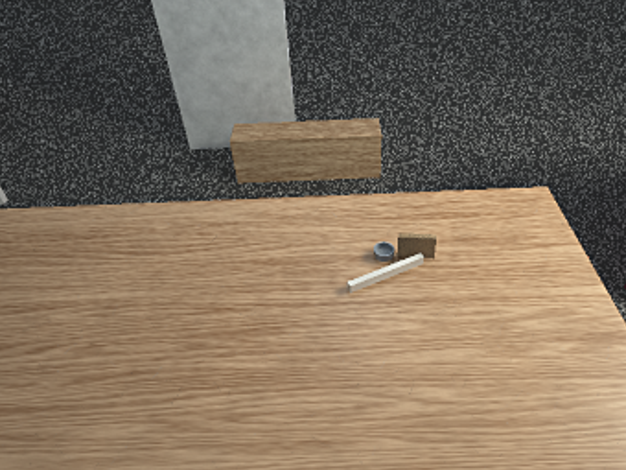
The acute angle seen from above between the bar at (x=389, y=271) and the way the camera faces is 69°.
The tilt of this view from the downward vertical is 49°.
